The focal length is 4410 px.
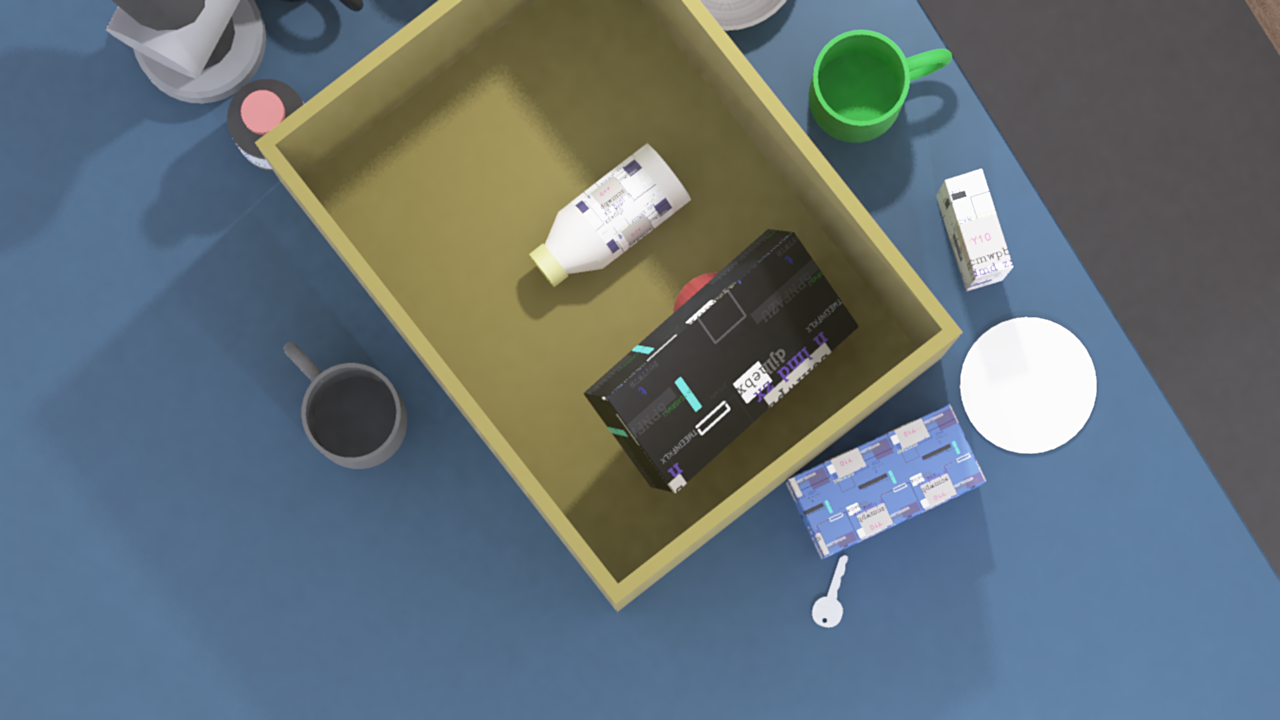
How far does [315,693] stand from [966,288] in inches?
21.97

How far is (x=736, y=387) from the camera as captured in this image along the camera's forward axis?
312.1 cm

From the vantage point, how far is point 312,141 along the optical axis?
311.0cm

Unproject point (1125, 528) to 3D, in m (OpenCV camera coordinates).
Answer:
(0.354, 0.123, 3.214)

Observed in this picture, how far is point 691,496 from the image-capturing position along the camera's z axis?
10.541 ft

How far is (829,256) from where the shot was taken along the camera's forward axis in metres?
3.227

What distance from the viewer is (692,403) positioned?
10.192 feet

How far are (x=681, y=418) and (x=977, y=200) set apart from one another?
26.3 cm

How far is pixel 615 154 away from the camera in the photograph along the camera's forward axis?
10.608 feet

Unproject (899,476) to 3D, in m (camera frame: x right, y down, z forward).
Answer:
(0.185, 0.083, 3.151)

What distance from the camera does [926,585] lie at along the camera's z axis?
321.1 cm

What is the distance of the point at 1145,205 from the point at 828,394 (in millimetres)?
817

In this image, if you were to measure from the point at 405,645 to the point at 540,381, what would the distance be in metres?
0.216

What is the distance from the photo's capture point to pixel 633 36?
324.0cm

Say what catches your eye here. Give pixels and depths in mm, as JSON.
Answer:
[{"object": "key", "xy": [830, 602], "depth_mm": 3206}]

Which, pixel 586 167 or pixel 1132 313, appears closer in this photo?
pixel 586 167
